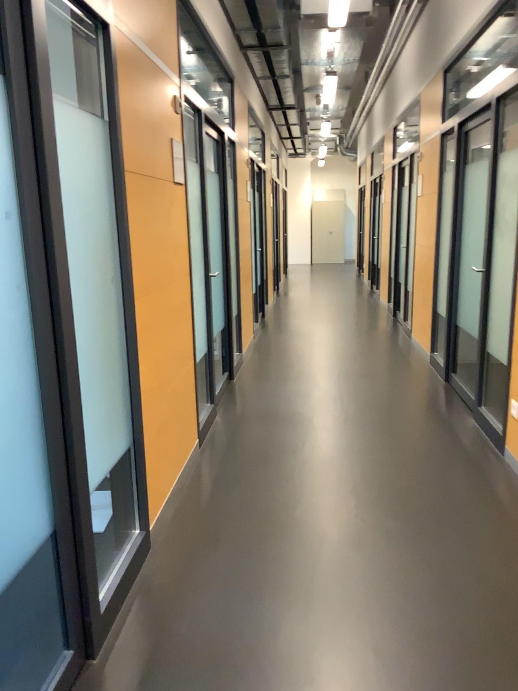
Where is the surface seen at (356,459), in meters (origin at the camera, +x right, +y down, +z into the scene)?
(0.56, 0.67, 3.35)

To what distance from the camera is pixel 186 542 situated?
253 cm

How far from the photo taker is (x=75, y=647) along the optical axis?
175cm

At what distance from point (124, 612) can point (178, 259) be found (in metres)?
1.62

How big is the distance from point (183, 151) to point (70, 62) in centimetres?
151

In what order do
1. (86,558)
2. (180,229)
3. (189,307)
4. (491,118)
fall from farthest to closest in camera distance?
(491,118) > (189,307) > (180,229) > (86,558)

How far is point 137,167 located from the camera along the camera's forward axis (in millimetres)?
2328

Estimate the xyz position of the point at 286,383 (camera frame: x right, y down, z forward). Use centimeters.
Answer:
(22, 34, 493)

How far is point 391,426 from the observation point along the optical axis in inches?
151

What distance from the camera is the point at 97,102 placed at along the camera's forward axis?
2.06 m

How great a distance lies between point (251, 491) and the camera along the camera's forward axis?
2990 mm

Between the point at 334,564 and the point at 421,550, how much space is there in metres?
0.38

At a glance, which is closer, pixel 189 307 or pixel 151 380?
pixel 151 380

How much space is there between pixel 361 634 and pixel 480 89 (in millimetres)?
3194

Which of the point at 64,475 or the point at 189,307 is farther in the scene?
the point at 189,307

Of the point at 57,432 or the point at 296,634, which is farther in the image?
the point at 296,634

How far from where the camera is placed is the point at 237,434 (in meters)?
3.82

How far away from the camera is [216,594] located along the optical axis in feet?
7.11

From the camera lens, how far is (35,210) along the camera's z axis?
60.6 inches

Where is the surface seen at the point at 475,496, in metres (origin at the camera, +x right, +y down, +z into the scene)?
(1.08, 0.77, 2.87)

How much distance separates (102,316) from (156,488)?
92 cm

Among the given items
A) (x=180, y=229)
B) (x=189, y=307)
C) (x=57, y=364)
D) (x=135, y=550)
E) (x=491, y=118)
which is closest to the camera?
(x=57, y=364)

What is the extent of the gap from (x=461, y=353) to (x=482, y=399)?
0.53m
